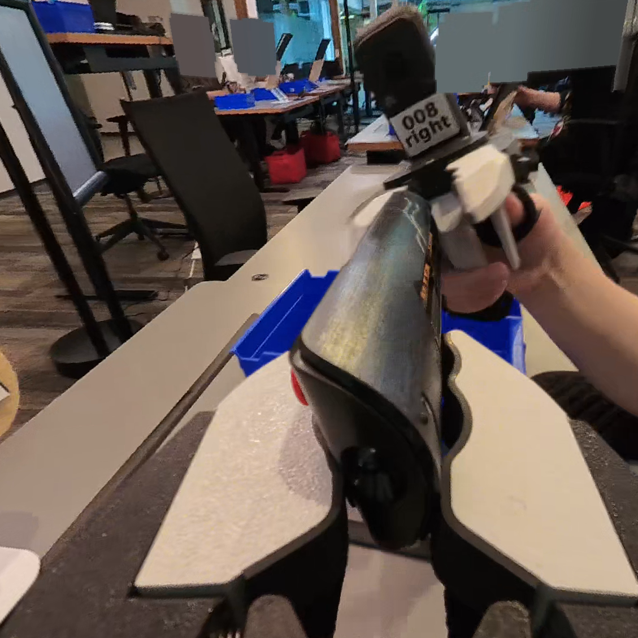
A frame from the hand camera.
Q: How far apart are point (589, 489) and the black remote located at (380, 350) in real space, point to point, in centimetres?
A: 4.3 cm.
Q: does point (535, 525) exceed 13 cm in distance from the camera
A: No.
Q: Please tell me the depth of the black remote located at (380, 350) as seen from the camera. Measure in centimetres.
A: 7.6 cm.
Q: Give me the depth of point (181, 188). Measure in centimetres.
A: 135.6 cm.
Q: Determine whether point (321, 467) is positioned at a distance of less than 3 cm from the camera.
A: No.
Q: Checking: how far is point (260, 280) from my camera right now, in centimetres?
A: 97.7 cm.
